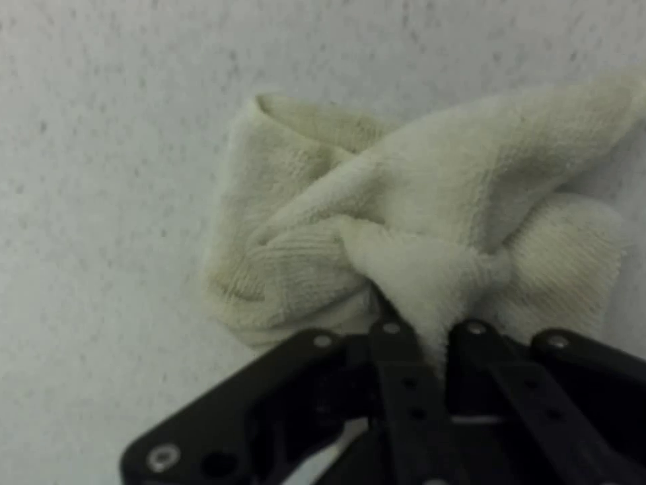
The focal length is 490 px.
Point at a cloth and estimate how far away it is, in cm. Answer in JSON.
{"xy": [429, 182], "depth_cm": 13.8}
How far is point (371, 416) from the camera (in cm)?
12.3
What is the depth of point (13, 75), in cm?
16.7
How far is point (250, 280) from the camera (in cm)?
16.1
